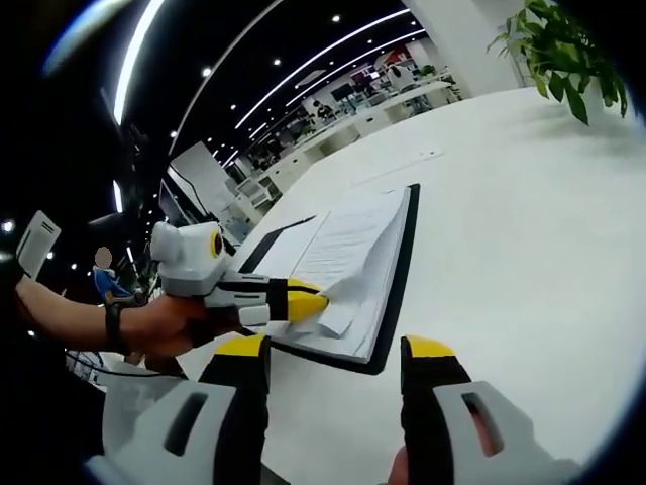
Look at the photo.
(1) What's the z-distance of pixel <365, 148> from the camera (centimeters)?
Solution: About 79.9cm.
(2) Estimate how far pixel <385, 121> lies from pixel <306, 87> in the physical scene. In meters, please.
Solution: Roughly 4.261m.
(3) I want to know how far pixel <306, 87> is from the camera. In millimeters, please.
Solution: It's about 4656mm away.
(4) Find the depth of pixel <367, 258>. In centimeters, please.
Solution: The camera is 27.8cm from pixel <367, 258>.
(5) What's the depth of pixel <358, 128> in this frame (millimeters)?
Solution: That's 2149mm.
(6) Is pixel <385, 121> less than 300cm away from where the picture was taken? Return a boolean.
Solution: True
